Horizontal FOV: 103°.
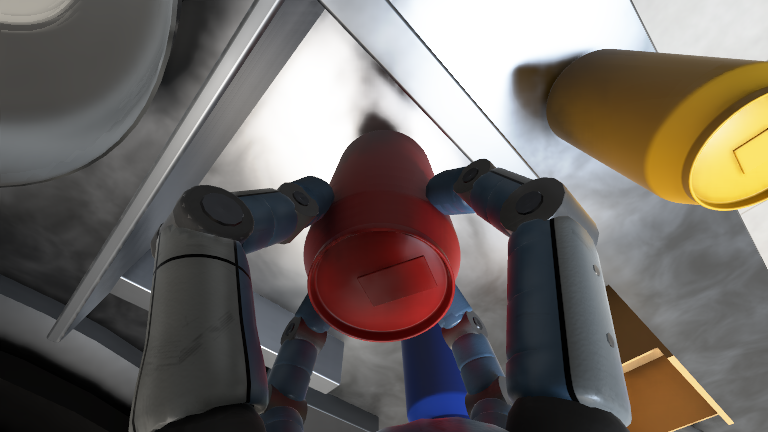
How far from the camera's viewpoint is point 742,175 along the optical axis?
0.408 ft

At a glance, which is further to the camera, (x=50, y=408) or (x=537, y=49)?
(x=50, y=408)

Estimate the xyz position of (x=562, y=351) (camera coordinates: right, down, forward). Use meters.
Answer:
(0.025, 0.019, 0.044)

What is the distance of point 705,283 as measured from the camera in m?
0.317

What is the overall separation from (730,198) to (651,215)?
169mm

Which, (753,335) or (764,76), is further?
(753,335)

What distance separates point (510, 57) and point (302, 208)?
18.9cm

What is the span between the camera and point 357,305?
0.111 m

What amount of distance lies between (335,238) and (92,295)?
0.188 meters

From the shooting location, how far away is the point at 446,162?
0.243 m

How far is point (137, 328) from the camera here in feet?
1.092

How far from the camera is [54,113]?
0.638 feet

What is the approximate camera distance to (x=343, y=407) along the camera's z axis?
0.405 meters

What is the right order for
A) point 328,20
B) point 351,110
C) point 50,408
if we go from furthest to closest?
point 50,408, point 351,110, point 328,20

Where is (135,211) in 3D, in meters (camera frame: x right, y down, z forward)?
(-0.122, -0.002, 0.152)

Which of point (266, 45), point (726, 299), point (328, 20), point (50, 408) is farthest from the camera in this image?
point (726, 299)

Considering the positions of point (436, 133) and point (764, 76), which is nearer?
point (764, 76)

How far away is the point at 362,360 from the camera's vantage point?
370mm

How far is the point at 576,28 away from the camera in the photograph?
0.650ft

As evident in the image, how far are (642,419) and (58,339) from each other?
21.59 inches

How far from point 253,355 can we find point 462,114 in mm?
163

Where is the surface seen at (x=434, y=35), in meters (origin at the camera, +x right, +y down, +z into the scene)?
(0.032, -0.116, 0.198)
